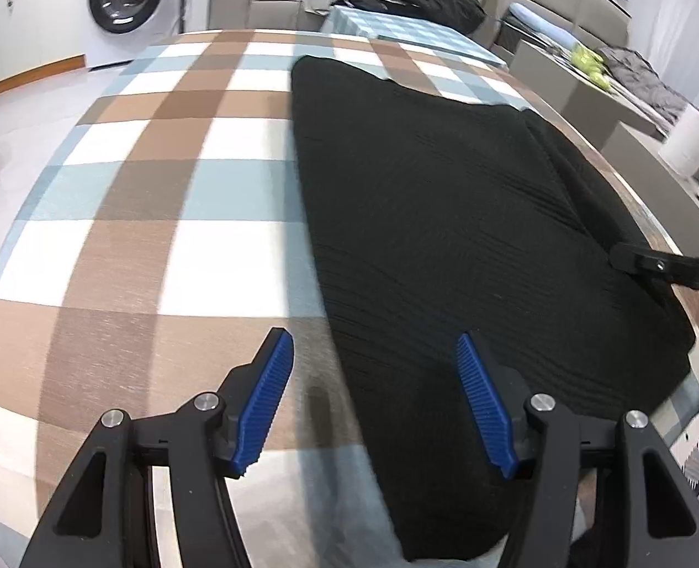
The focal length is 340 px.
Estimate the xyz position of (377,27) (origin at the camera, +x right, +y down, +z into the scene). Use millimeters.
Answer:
(94, -994, 1047)

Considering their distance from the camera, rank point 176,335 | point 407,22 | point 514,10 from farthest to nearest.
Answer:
point 514,10 → point 407,22 → point 176,335

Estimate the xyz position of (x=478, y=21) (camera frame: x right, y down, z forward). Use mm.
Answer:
(745, -1530, 1450)

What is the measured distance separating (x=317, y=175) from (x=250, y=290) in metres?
0.097

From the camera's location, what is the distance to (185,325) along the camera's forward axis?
166 millimetres

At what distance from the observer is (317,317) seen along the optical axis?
185 millimetres

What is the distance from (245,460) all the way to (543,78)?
48.67 inches

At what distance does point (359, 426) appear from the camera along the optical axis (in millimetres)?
149

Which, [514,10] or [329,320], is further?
[514,10]

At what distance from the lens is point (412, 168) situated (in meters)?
0.253

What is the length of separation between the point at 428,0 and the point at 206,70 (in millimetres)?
1740

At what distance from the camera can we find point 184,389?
0.146 metres

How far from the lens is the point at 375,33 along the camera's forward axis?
38.21 inches

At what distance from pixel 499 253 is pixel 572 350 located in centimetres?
8.4

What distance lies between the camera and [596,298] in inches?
8.06

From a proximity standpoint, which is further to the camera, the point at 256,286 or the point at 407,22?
the point at 407,22

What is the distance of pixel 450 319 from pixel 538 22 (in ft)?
10.016

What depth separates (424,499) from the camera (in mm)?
127

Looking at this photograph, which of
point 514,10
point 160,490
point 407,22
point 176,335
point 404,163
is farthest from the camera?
point 514,10

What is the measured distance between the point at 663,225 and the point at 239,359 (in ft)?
2.224

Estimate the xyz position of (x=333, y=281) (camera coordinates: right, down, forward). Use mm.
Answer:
(-9, -1, 186)

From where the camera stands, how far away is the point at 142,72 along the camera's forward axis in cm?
33.6

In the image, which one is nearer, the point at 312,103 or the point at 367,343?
the point at 367,343
